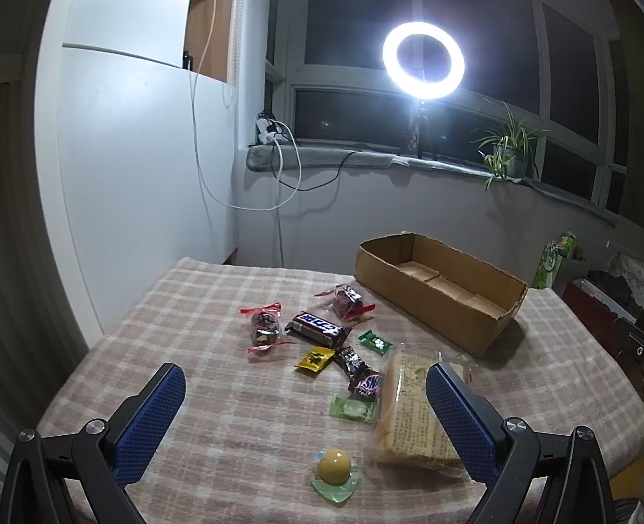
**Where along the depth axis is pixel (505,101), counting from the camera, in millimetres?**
1250

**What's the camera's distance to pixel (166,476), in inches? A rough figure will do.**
6

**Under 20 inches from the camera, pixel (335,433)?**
yes

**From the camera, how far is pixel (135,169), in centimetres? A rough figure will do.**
36

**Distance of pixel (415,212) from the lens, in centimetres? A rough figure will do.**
83

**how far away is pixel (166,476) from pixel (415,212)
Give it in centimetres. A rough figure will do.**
84

